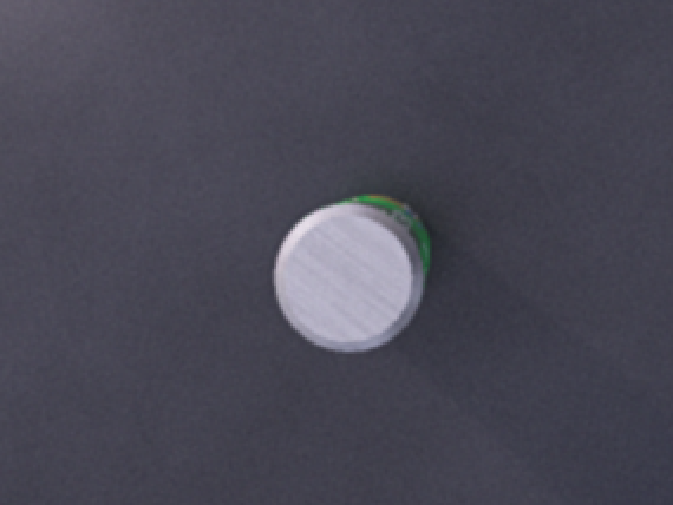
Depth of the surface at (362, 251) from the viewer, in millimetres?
approximately 396mm
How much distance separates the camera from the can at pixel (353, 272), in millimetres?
approximately 397mm
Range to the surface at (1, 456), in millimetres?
approximately 556mm
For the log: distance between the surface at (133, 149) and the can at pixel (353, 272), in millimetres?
approximately 185mm
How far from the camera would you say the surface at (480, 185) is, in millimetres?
approximately 523mm
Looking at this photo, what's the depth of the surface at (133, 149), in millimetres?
approximately 538mm
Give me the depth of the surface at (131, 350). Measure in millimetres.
approximately 545mm
